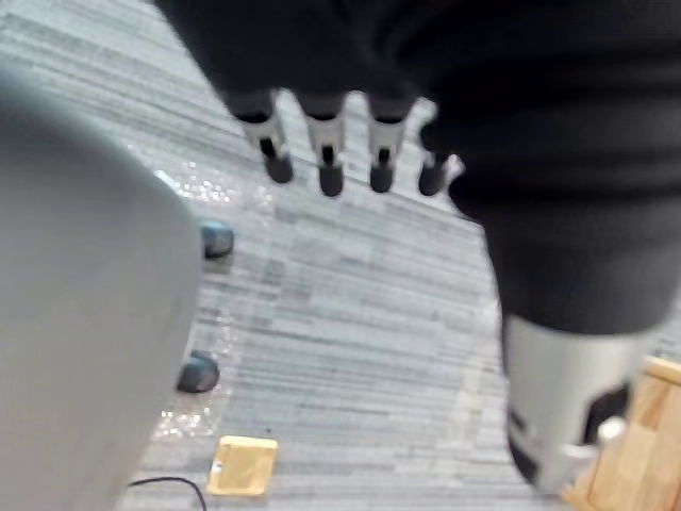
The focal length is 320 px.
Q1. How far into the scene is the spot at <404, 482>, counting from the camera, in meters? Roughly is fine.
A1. Estimated at 0.75 meters.

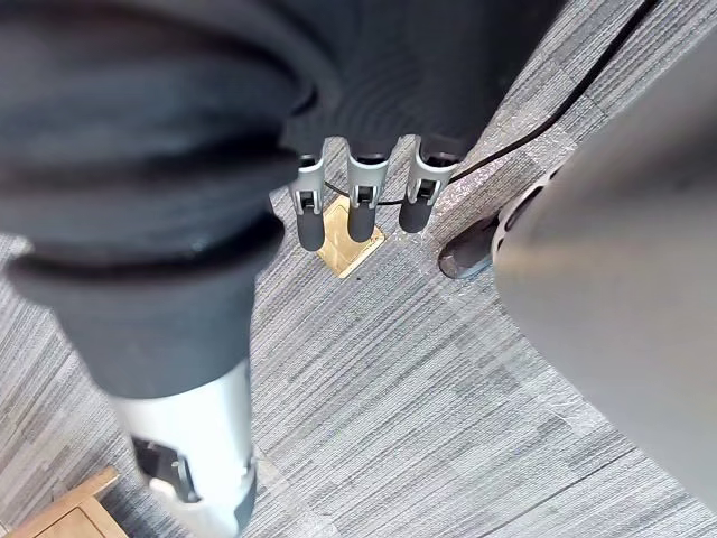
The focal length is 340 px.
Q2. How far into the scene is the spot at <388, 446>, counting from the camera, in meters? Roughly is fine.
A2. Estimated at 0.67 meters.

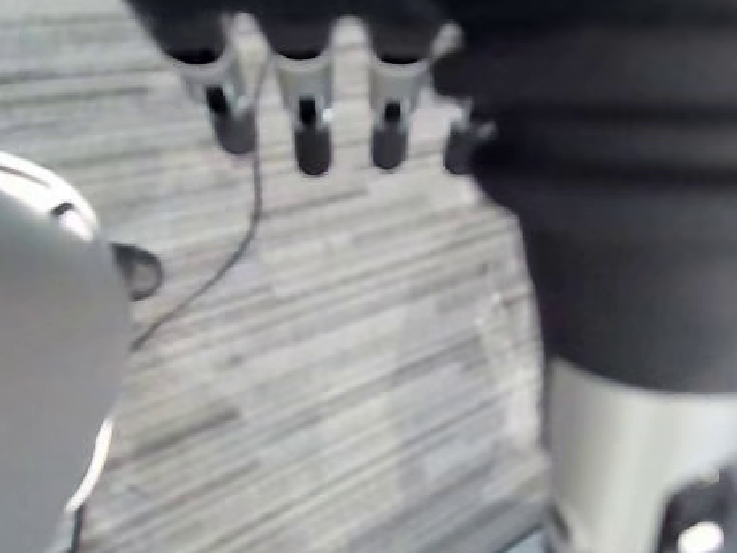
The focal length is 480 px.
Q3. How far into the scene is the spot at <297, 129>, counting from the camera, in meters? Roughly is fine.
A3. Estimated at 0.14 meters.

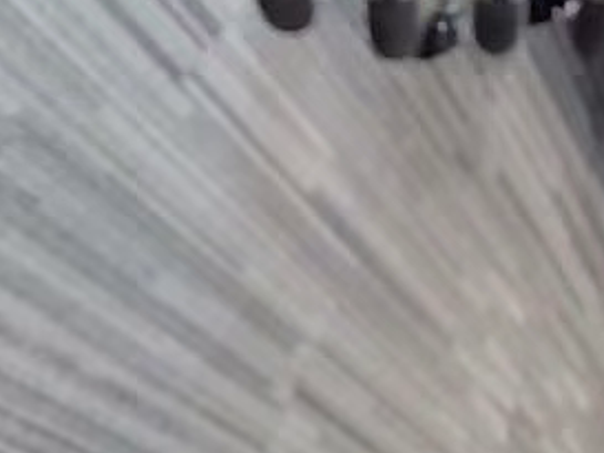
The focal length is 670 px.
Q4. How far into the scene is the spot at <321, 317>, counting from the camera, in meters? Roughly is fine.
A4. Estimated at 0.97 meters.

